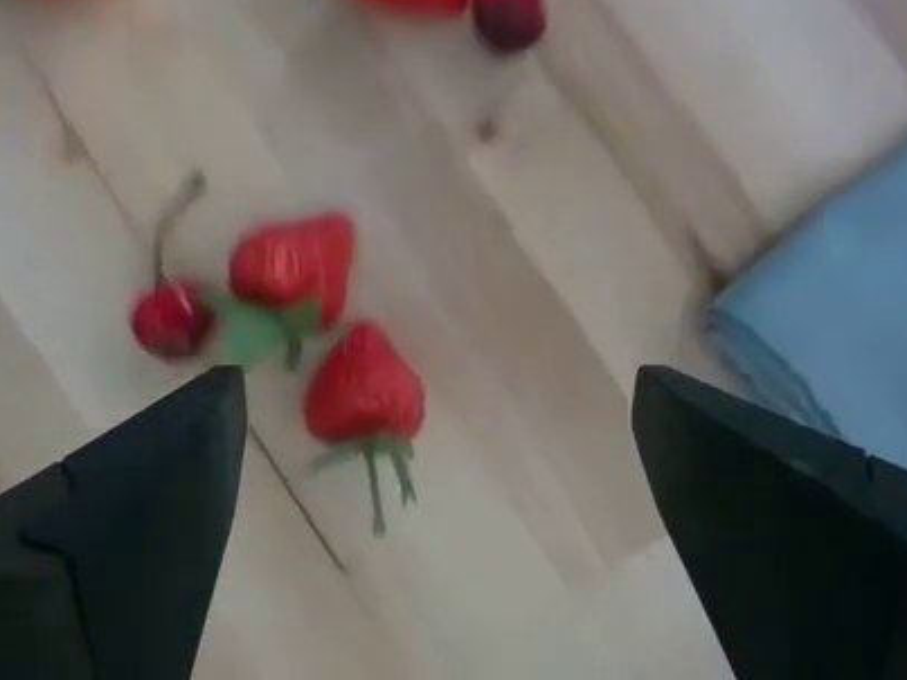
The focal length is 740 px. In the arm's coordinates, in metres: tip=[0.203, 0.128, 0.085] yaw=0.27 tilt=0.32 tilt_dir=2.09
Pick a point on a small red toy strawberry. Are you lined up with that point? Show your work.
Small red toy strawberry: at (365, 388)
Where the gripper would land: (456, 320)
Error right in the picture ≈ -0.022 m
Error up in the picture ≈ -0.014 m
Picture right, in the arm's axes = (cos(yaw), sin(yaw)) = (cos(0.27), sin(0.27)) = (0.964, 0.267)
Picture up, in the arm's axes = (-sin(yaw), cos(yaw)) = (-0.267, 0.964)
Move = error right · picture right + error up · picture up = -0.022 · (0.964, 0.267) + (-0.014) · (-0.267, 0.964) = (-0.017, -0.019) m
New position = tip + move = (0.203, 0.128) + (-0.017, -0.019) = (0.186, 0.109) m
Length of the move = √((-0.017)² + (-0.019)²) = 0.025 m
Lined up (within 0.02 m)? 0.025 ≥ 0.02, so no
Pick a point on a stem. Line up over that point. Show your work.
Stem: at (192, 188)
Where the gripper would land: (456, 320)
Error right in the picture ≈ -0.074 m
Error up in the picture ≈ 0.038 m
Picture right, in the arm's axes = (cos(yaw), sin(yaw)) = (cos(0.27), sin(0.27)) = (0.964, 0.267)
Picture up, in the arm's axes = (-sin(yaw), cos(yaw)) = (-0.267, 0.964)
Move = error right · picture right + error up · picture up = -0.074 · (0.964, 0.267) + 0.038 · (-0.267, 0.964) = (-0.081, 0.017) m
New position = tip + move = (0.203, 0.128) + (-0.081, 0.017) = (0.122, 0.145) m
Length of the move = √((-0.081)² + 0.017²) = 0.083 m
Lined up before moving (within 0.02 m)? 0.083 ≥ 0.02, so no
